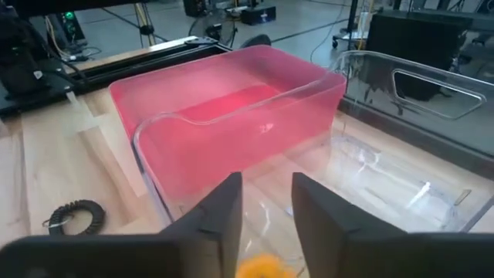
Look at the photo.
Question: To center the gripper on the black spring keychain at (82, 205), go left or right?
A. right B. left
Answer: B.

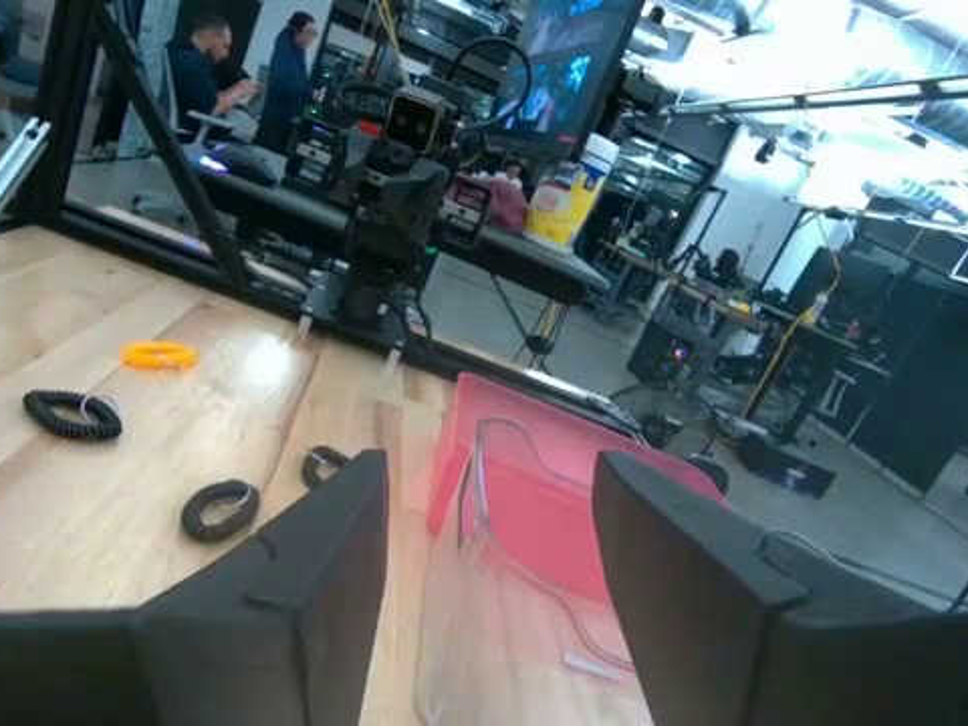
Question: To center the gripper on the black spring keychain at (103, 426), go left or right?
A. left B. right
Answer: A.

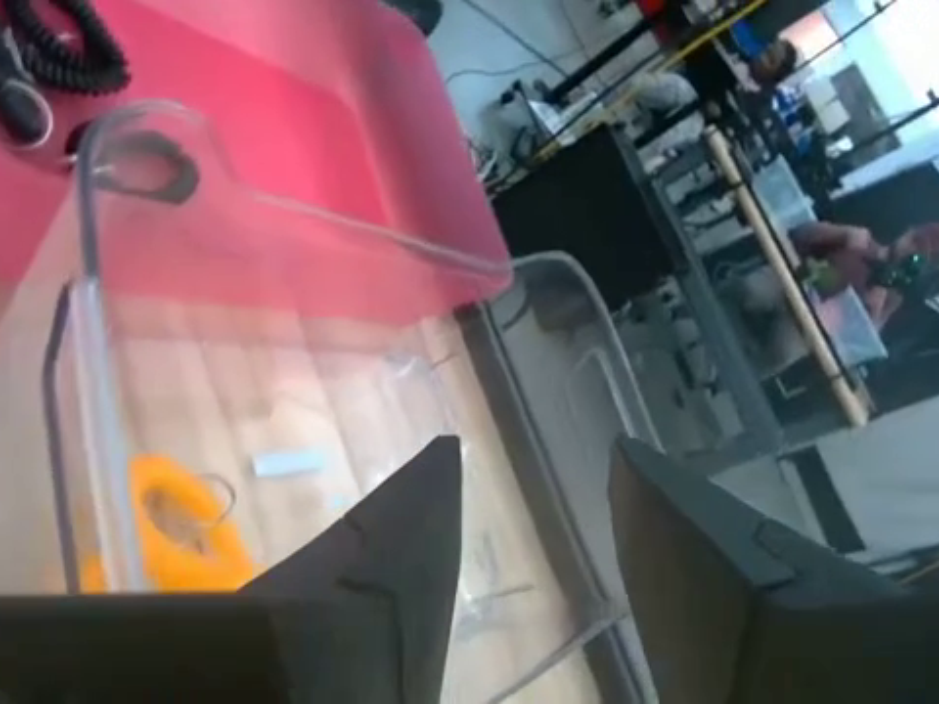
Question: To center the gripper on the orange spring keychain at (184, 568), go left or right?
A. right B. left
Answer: B.

